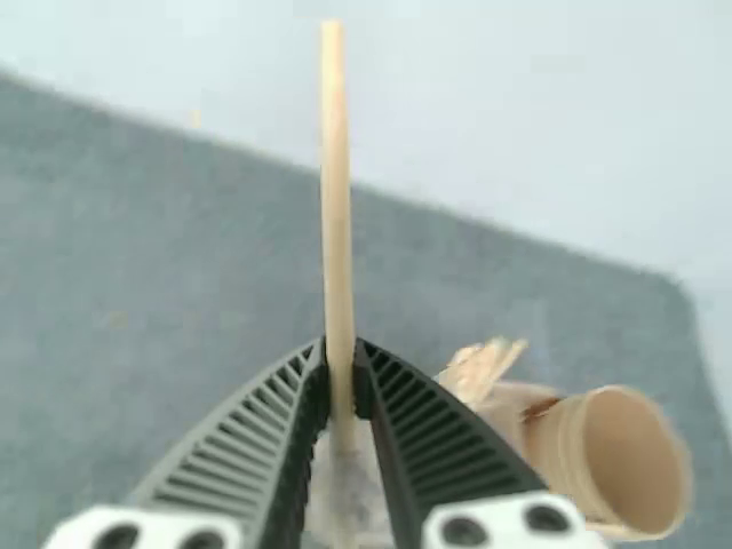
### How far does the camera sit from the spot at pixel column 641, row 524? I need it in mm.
I'd say 284 millimeters.

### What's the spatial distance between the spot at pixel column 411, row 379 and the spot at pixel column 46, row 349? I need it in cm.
~29.6 centimeters

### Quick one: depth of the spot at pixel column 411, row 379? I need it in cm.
The spot at pixel column 411, row 379 sits about 11.3 centimeters away.

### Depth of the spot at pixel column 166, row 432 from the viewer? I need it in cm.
It's 33.6 centimeters away.

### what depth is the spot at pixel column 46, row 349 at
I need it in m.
Roughly 0.322 meters.

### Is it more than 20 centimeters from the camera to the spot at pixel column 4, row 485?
Yes

